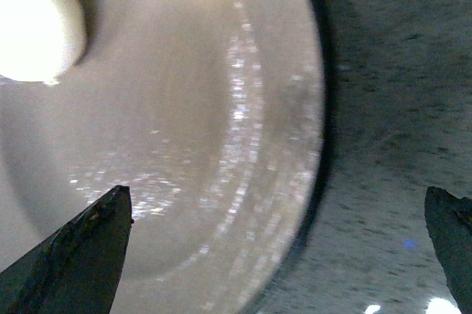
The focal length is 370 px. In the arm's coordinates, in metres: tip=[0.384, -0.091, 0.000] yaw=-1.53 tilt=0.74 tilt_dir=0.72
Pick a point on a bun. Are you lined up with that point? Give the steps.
Bun: at (21, 19)
Going straight down, the gripper lands at: (325, 176)
Offset right in the image ≈ -0.134 m
Offset up in the image ≈ 0.069 m
Image right, in the arm's axes = (cos(yaw), sin(yaw)) = (cos(-1.53), sin(-1.53)) = (0.041, -0.999)
Image up, in the arm's axes = (-sin(yaw), cos(yaw)) = (0.999, 0.041)
Move = offset right × image right + offset up × image up = -0.134 × (0.041, -0.999) + 0.069 × (0.999, 0.041) = (0.063, 0.137) m
Goal = tip + move = (0.384, -0.091) + (0.063, 0.137) = (0.447, 0.046) m
Distance to move = √(0.063² + 0.137²) = 0.151 m
Lined up (within 0.02 m)? 0.151 ≥ 0.02, so no
